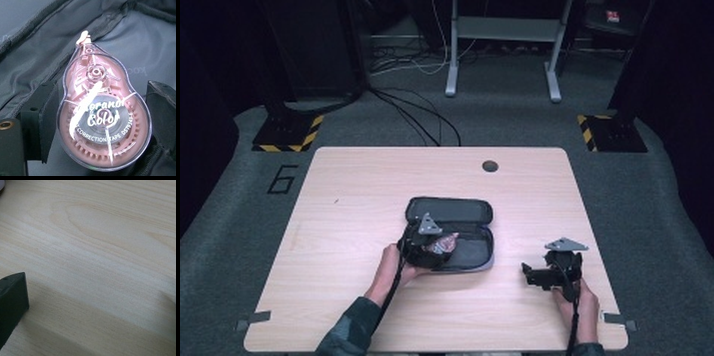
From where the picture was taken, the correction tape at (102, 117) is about 8.3 cm away.
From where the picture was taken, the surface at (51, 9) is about 13.5 cm away.
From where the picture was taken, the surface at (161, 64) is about 14.9 cm away.
